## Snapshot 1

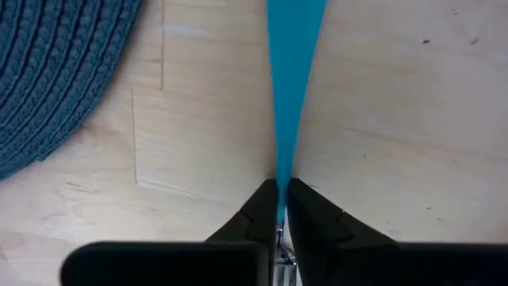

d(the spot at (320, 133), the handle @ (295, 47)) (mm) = 26
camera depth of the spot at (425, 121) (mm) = 73
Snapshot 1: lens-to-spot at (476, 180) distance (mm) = 83
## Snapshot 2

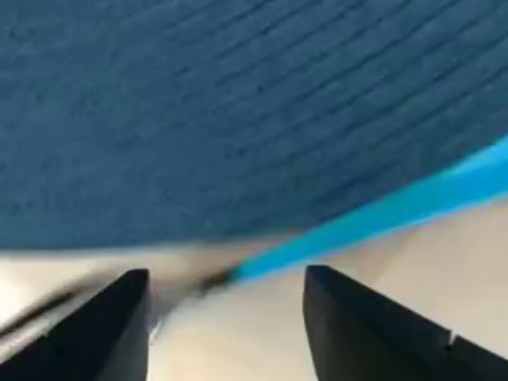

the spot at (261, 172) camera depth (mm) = 116
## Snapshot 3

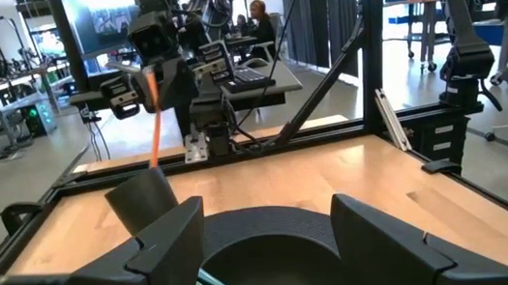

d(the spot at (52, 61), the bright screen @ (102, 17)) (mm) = 4318
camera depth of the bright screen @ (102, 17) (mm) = 1091
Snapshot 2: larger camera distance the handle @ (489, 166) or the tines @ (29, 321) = tines
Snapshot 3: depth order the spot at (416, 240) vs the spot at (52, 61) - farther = spot at (52, 61)
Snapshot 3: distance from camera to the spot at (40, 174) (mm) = 3085
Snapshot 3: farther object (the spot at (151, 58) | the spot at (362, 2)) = spot at (362, 2)
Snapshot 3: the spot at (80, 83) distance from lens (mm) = 1023
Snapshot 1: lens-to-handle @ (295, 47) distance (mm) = 73
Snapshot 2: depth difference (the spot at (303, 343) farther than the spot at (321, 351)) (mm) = 34
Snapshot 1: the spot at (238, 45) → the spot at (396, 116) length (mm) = 49
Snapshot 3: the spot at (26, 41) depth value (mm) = 4526
